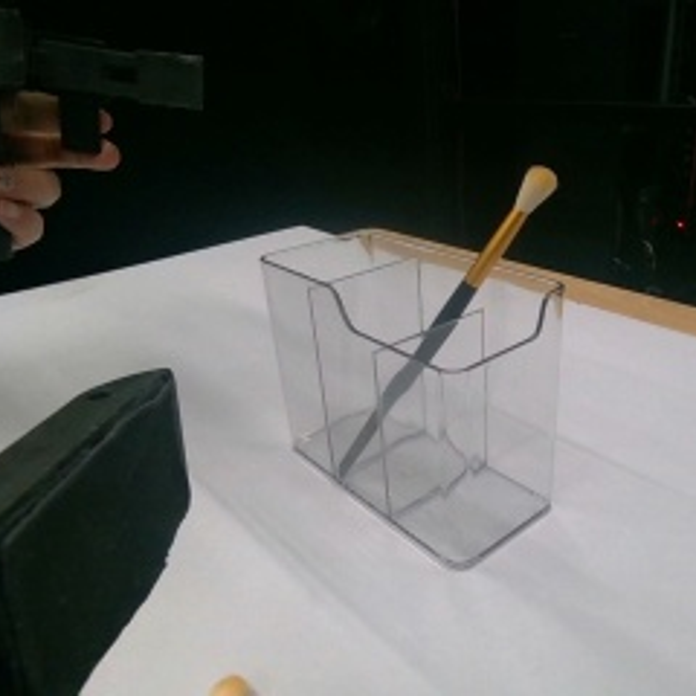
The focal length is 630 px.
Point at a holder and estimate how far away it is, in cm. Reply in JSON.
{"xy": [453, 491], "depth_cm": 22.7}
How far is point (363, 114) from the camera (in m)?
1.542
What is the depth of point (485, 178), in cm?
174.4
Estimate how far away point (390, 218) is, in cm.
169.5
